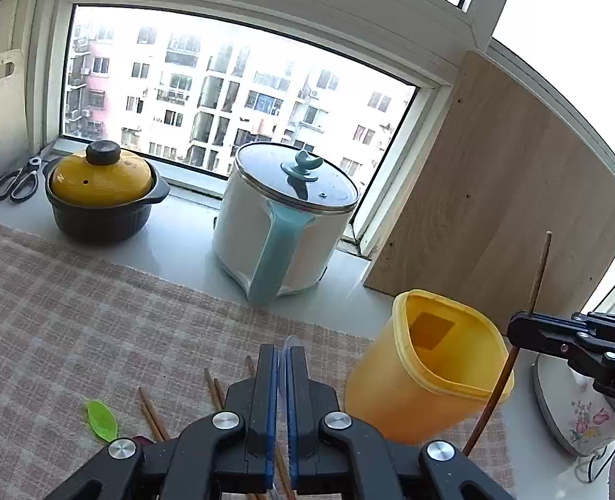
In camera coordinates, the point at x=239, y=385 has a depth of 9.5 centimeters.
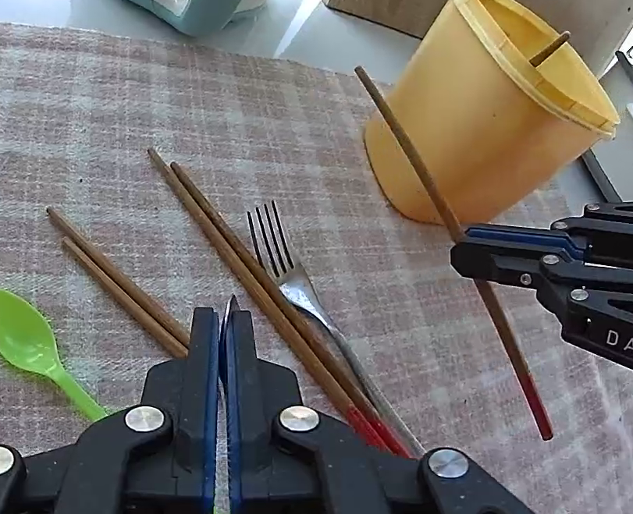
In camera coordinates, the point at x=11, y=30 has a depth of 23.8 centimeters.
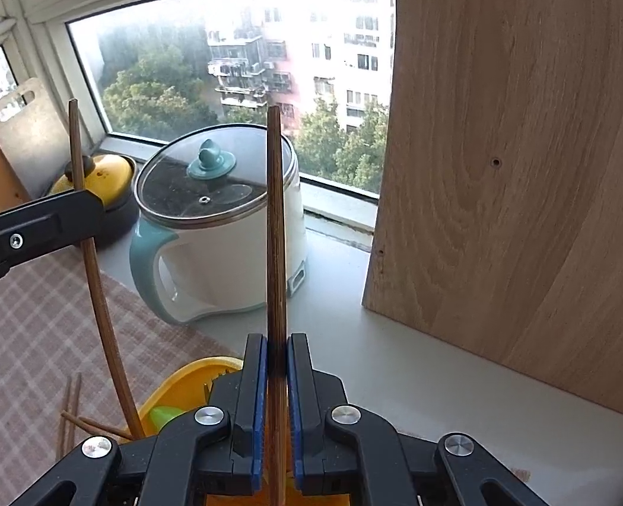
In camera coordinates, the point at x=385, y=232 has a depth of 33.4 centimeters.
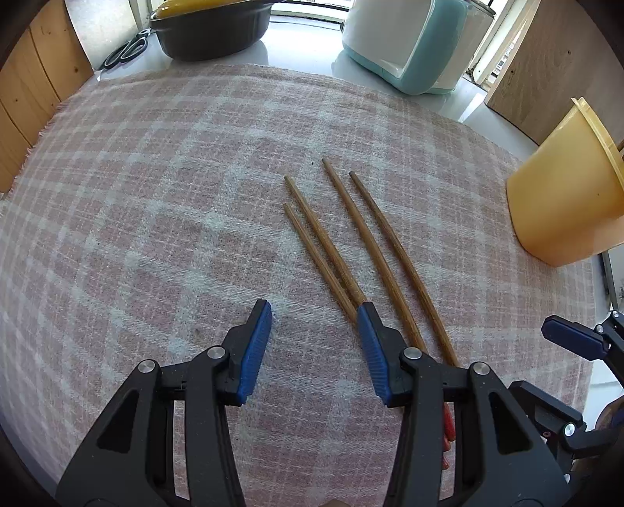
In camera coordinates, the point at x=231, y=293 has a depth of 12.6 centimeters.
